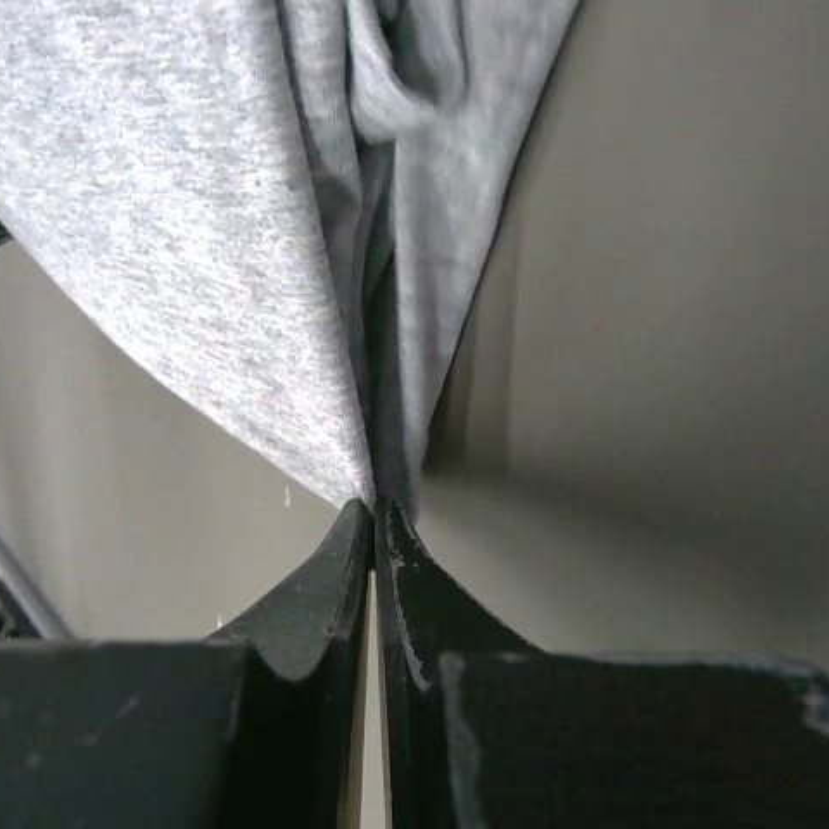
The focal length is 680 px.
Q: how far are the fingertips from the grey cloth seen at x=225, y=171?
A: 7.7 centimeters
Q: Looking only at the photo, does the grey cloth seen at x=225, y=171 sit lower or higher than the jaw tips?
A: higher
